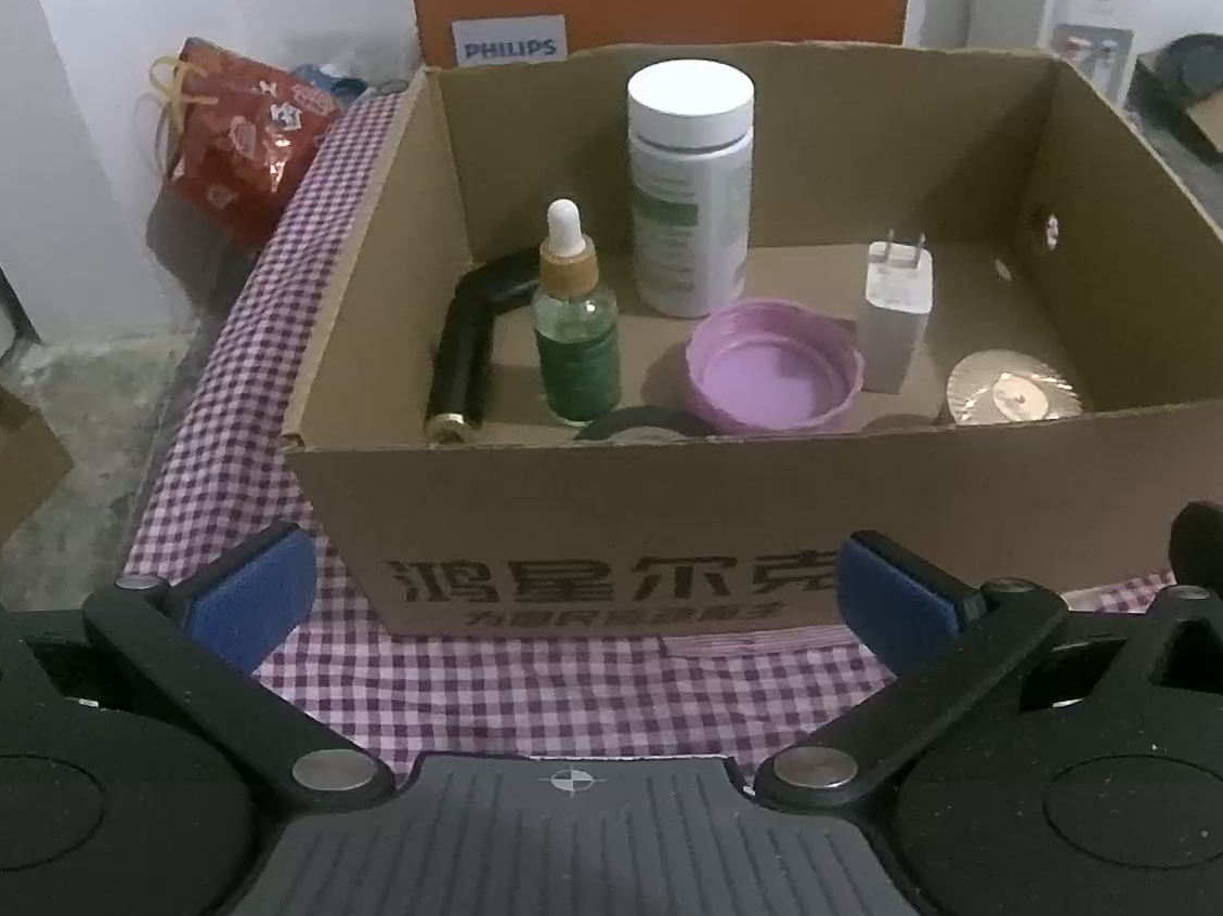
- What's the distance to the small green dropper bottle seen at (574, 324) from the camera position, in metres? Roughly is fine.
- 0.28 m
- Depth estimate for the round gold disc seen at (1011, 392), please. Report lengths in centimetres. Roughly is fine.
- 26 cm
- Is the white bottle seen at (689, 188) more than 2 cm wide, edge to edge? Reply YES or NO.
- YES
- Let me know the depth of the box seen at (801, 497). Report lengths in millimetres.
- 193 mm
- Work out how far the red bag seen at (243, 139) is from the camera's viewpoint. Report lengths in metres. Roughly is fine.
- 0.95 m
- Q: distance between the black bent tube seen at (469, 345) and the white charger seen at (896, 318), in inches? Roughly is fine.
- 7 in
